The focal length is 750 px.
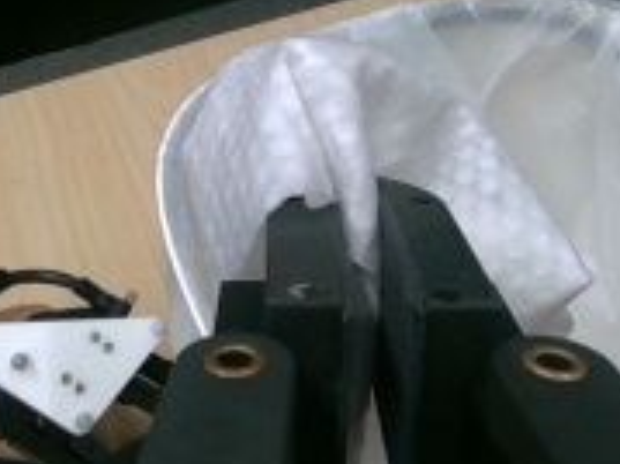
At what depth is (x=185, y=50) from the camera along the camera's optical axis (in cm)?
63.7

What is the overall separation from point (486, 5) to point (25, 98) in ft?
1.408

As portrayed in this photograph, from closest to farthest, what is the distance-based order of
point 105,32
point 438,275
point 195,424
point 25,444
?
point 195,424 → point 438,275 → point 25,444 → point 105,32

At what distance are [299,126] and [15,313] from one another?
315mm

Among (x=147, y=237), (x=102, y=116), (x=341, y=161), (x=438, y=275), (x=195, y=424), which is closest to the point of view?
(x=195, y=424)

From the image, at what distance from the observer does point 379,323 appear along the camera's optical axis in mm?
94

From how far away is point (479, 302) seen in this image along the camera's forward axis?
0.078 metres

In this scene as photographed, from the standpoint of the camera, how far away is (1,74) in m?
1.417

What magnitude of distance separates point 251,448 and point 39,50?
1467 millimetres

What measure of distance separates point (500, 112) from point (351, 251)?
0.821ft

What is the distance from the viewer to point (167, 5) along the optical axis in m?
1.446

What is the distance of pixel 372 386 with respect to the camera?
9.5 centimetres

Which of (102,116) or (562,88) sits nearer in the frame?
(562,88)

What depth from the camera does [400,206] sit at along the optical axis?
0.325ft

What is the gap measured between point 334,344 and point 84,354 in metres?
0.257

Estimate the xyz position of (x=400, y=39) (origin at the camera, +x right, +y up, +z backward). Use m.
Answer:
(0.035, 0.076, -0.293)

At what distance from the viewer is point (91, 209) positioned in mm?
538

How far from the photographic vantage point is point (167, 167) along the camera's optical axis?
0.244m

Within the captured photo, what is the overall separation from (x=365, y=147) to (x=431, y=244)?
0.023 meters

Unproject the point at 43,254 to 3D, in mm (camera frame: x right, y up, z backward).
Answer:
(-185, -15, -514)

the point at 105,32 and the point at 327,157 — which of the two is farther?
the point at 105,32

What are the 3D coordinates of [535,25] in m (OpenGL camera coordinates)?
(0.091, 0.084, -0.306)

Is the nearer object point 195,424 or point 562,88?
point 195,424
